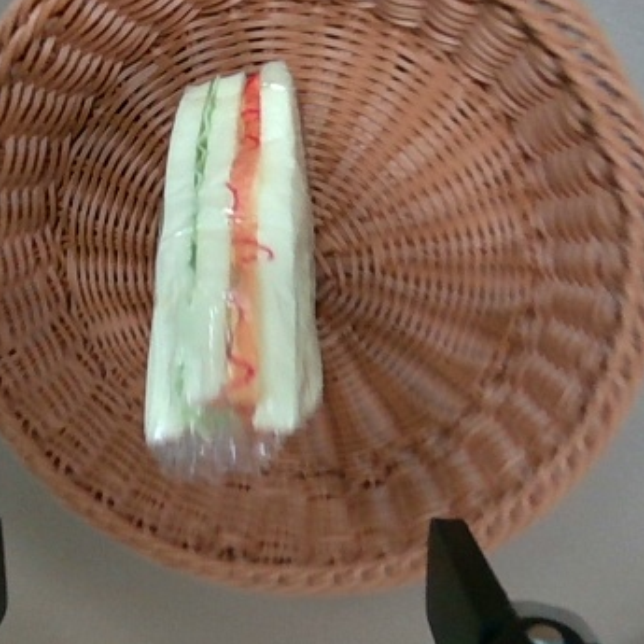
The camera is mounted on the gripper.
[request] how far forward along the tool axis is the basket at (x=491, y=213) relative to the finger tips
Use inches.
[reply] Approximately 6.3 in
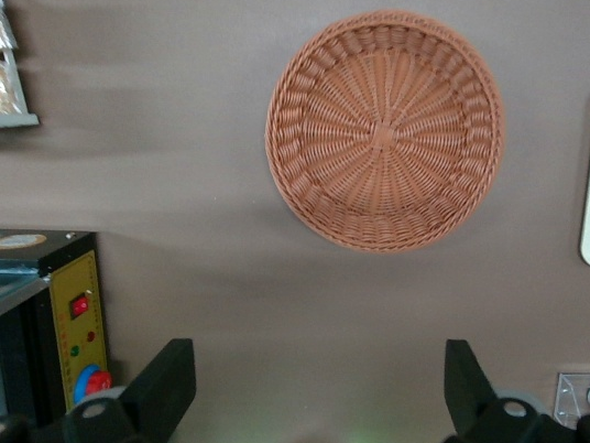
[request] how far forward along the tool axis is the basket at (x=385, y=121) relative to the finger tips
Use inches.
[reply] Approximately 16.5 in
